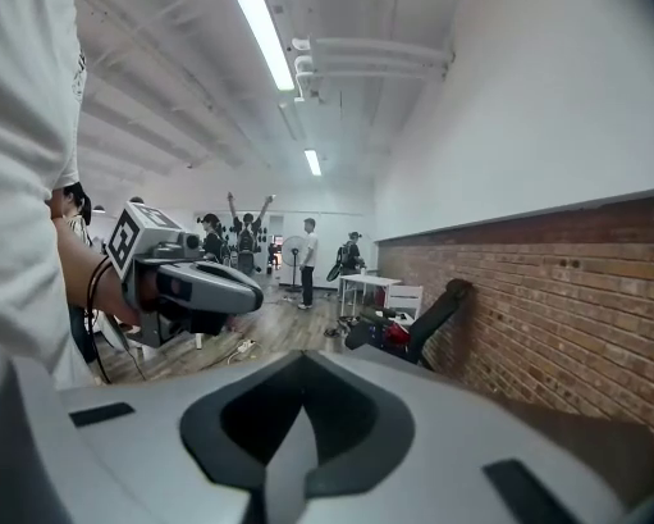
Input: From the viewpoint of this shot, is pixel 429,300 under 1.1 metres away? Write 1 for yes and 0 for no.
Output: 0
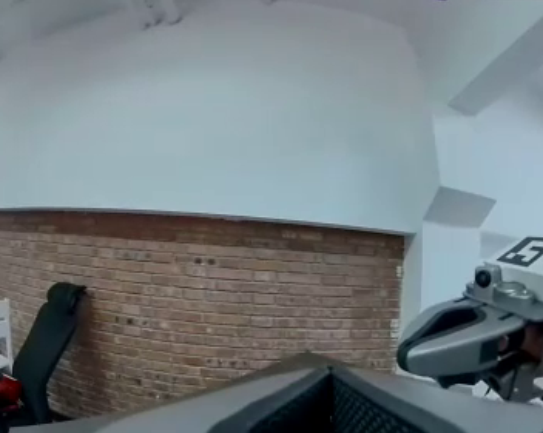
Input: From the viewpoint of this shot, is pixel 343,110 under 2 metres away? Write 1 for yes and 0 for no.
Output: 1
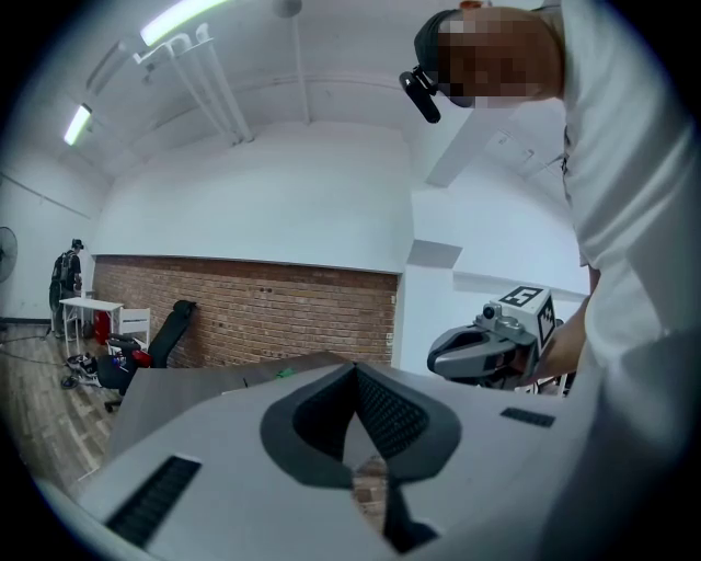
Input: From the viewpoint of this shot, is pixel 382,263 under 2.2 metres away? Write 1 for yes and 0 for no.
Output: 1
